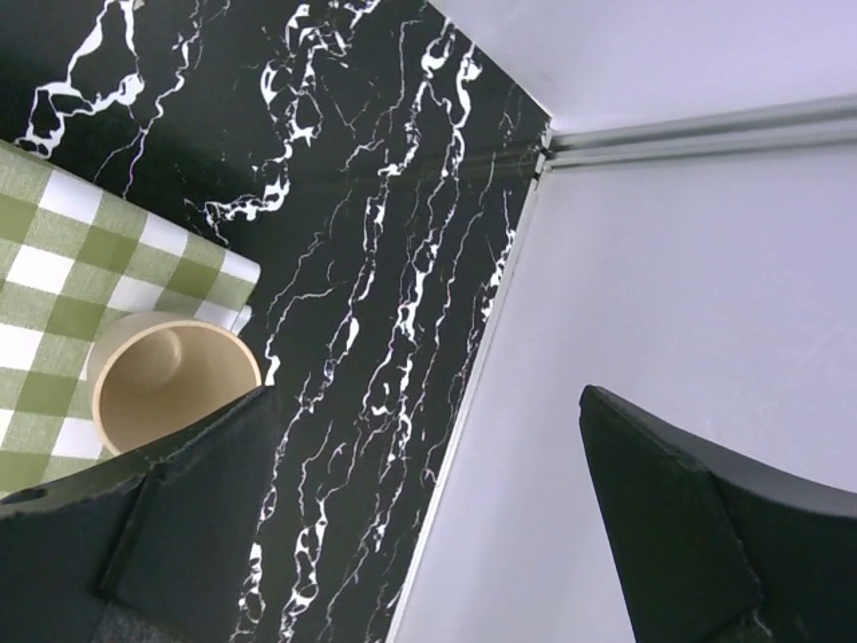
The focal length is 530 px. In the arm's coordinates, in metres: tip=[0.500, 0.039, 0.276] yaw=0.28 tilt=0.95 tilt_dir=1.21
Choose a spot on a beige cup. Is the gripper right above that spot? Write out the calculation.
Beige cup: pixel (162, 369)
Spot straight below the gripper: (185, 310)
Offset right in the picture ≈ -0.014 m
Offset up in the picture ≈ -0.040 m
Picture right, in the arm's axes = (cos(yaw), sin(yaw)) = (cos(0.28), sin(0.28)) = (0.961, 0.276)
Picture up, in the arm's axes = (-sin(yaw), cos(yaw)) = (-0.276, 0.961)
Move = offset right × picture right + offset up × picture up = -0.014 × (0.961, 0.276) + (-0.040) × (-0.276, 0.961) = (-0.002, -0.042) m
Goal = tip + move = (0.500, 0.039) + (-0.002, -0.042) = (0.498, -0.003) m
Distance to move = √((-0.002)² + (-0.042)²) = 0.042 m
Lined up (within 0.02 m)? 0.042 ≥ 0.02, so no
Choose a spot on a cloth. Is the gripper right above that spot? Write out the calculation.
Cloth: pixel (87, 260)
Spot straight below the gripper: (185, 310)
Offset right in the picture ≈ -0.051 m
Offset up in the picture ≈ 0.035 m
Picture right, in the arm's axes = (cos(yaw), sin(yaw)) = (cos(0.28), sin(0.28)) = (0.961, 0.276)
Picture up, in the arm's axes = (-sin(yaw), cos(yaw)) = (-0.276, 0.961)
Move = offset right × picture right + offset up × picture up = -0.051 × (0.961, 0.276) + 0.035 × (-0.276, 0.961) = (-0.059, 0.020) m
Goal = tip + move = (0.500, 0.039) + (-0.059, 0.020) = (0.441, 0.059) m
Distance to move = √((-0.059)² + 0.020²) = 0.062 m
Lined up (within 0.02 m)? 0.062 ≥ 0.02, so no
